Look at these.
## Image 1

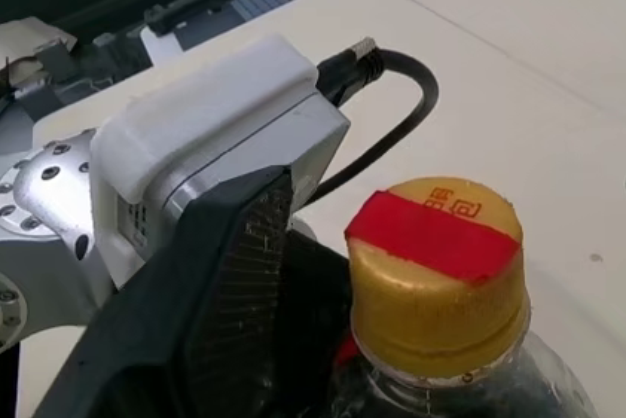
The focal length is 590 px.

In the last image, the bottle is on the right.
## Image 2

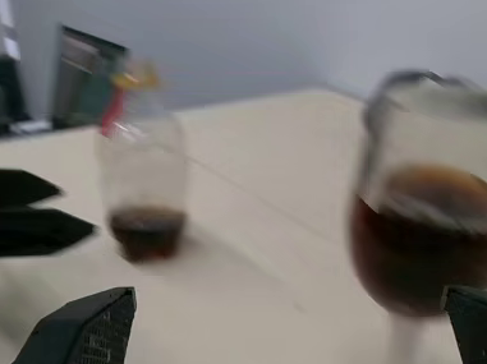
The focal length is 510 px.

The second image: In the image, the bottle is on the left.
